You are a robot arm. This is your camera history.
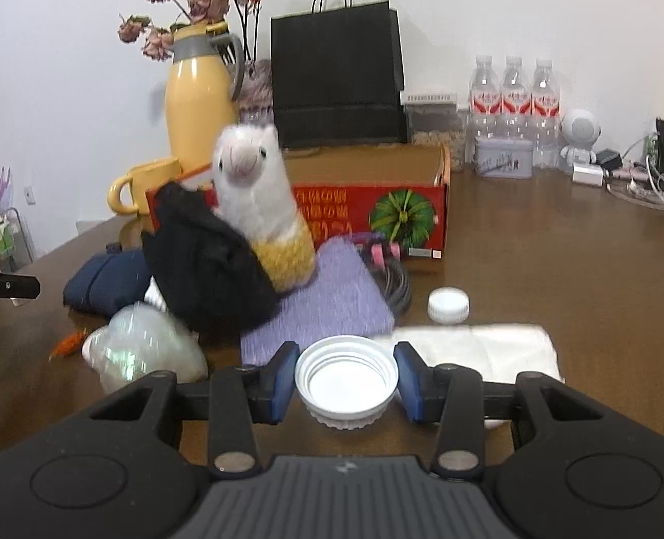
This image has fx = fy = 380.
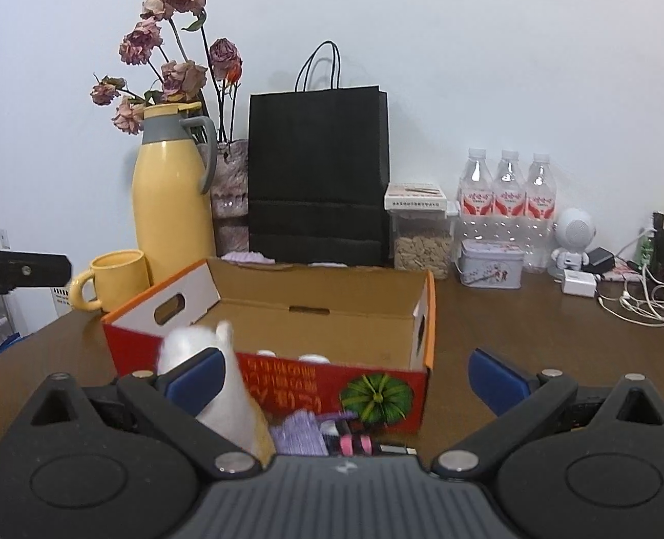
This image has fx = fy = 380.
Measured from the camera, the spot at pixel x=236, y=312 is 0.532 metres away.
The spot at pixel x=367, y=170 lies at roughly 0.615 metres from the camera.
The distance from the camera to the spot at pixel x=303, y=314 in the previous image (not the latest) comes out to 0.248 metres.
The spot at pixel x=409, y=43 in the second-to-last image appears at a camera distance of 0.673 metres.
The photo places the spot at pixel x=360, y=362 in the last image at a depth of 0.413 metres.
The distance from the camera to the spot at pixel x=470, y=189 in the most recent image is 0.648 metres.
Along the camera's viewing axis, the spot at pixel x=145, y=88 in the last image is 0.806 metres out.
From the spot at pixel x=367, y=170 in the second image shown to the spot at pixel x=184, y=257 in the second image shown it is 0.335 metres.
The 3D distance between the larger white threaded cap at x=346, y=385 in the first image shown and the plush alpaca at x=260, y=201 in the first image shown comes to 0.145 metres.
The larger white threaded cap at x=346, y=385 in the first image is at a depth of 0.123 metres.
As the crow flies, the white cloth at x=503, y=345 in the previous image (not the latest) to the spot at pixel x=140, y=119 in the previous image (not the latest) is 1.107 metres.
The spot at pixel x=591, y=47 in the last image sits 0.516 metres from the camera.
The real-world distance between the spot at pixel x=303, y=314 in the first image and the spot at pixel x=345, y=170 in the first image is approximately 0.351 metres.
